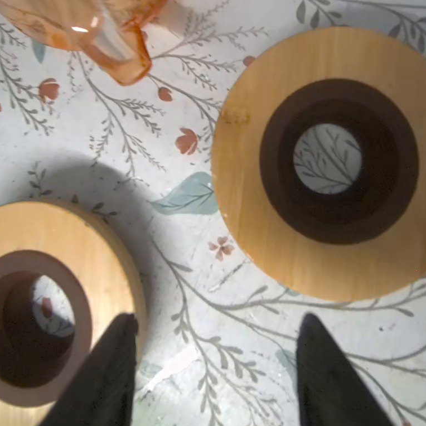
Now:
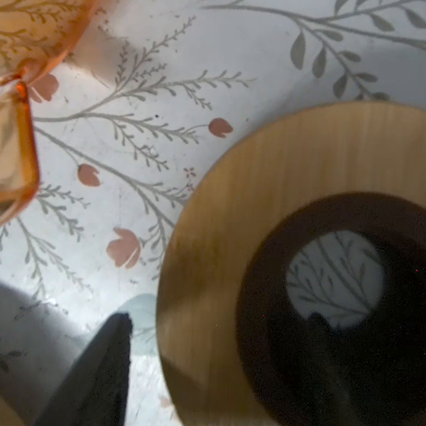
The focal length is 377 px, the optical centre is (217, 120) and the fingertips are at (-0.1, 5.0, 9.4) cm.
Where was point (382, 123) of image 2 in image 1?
[346, 37]
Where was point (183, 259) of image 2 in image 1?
[228, 122]
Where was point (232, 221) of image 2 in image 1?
[257, 98]
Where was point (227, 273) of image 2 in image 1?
[254, 129]
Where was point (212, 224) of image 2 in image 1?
[245, 101]
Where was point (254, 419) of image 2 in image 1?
[272, 223]
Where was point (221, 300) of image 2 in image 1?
[250, 146]
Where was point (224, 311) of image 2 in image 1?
[253, 154]
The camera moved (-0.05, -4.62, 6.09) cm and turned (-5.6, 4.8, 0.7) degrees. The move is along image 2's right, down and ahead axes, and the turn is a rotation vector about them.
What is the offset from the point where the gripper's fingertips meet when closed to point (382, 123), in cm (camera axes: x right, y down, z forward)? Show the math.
Match in image 1: (346, 37)
Lens distortion: small
Without the rotation = (346, 37) rotated by (5.6, -4.8, -0.7) degrees = (313, -1)
Disparity in y = -1 − 123 = -124 px
Pixels from centre = -1 − 120 = -121 px
Depth = (focal length × move down − pixels from centre × move ahead) / disparity = (377 × (-4.62) − (-121) × 6.09) / (-124) = (-1741.74 − (-736.89)) / (-124) = -1004.85 / (-124) = 8.1 cm
Right of the camera = (x − centre x) × depth / focal length = (382 − 217) × 8.1 / 377 = 3.5 cm
Down from the camera = (y − centre y) × depth / focal length = (123 − 120) × 8.1 / 377 = 0.1 cm
From the fingertips = (right, down, depth) − fingertips = (3.5, 0.1, 8.1) − (-0.1, 5.0, 9.4) = (3.6, -4.9, -1.3) cm
Between the fingers? no
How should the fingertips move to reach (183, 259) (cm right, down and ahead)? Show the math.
Match in image 1: (228, 122)
Lens distortion: small
Without the rotation = (228, 122) rotated by (5.6, -4.8, -0.7) degrees = (196, 85)
Disparity in y = 85 − 259 = -174 px
Pixels from centre = 85 − 120 = -35 px
Depth = (focal length × move down − pixels from centre × move ahead) / disparity = (377 × (-4.62) − (-35) × 6.09) / (-174) = (-1741.74 − (-213.15)) / (-174) = -1528.59 / (-174) = 8.8 cm
Right of the camera ≈ -0.8 cm
Down from the camera ≈ 3.0 cm
From the fingertips = (right, down, depth) − fingertips = (-0.8, 3.0, 8.8) − (-0.1, 5.0, 9.4) = (-0.7, -2.0, -0.6) cm
Between the fingers? no
